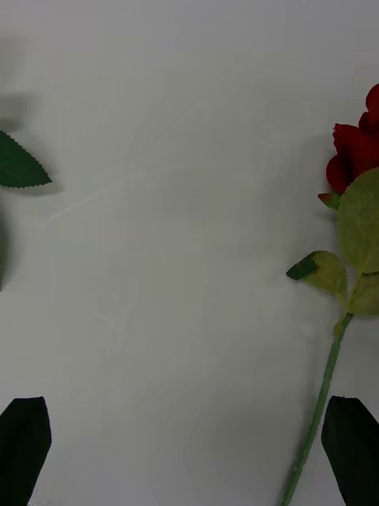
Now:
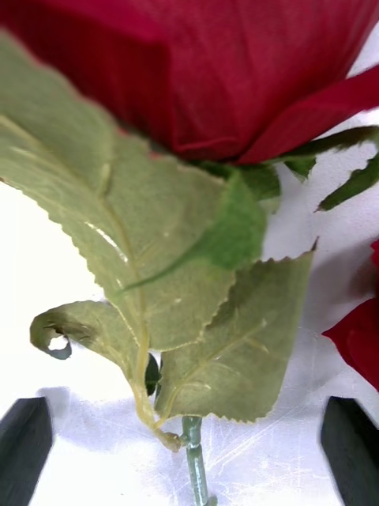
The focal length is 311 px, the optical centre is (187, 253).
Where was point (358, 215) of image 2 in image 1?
out of view
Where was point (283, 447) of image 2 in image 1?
[367, 369]
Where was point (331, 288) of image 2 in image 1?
out of view
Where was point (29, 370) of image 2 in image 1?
[263, 287]
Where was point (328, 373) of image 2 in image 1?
out of view
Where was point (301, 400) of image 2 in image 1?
out of view
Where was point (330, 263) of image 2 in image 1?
out of view
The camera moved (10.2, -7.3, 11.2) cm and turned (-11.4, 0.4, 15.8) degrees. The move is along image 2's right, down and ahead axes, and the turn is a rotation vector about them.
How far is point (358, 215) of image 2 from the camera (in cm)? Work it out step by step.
Same point in image 1: out of view, so can't triangulate
Estimated depth ≈ 9.3 cm
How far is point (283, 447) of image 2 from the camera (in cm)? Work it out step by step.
Same point in image 1: (367, 369)
Lens distortion: small
Without the rotation = (367, 369) rotated by (11.4, -0.4, -15.8) degrees = (373, 253)
Parallax in y = 253 - 447 = -194 px
Pixels from centre = 253 - 253 = 0 px
Depth = (focal length * move down - pixels from centre * move ahead) / parallax = (311 * (-7.3) - 0 * 11.2) / (-194) = (-2270.3 - 0) / (-194) = -2270.3 / (-194) = 11.7 cm
